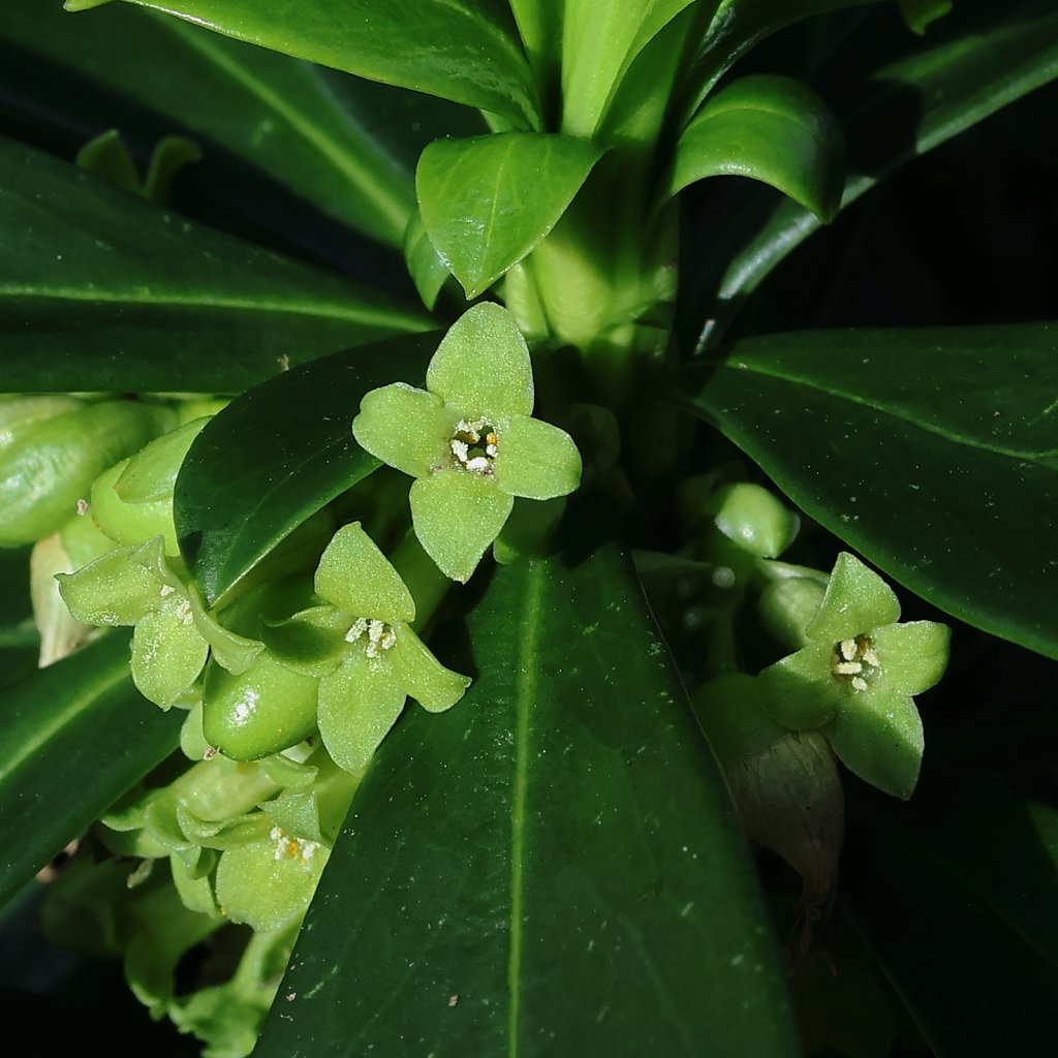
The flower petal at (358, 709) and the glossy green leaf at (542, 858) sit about 12 mm from each other.
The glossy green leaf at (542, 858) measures 22 mm across.
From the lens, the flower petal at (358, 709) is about 91 mm away.
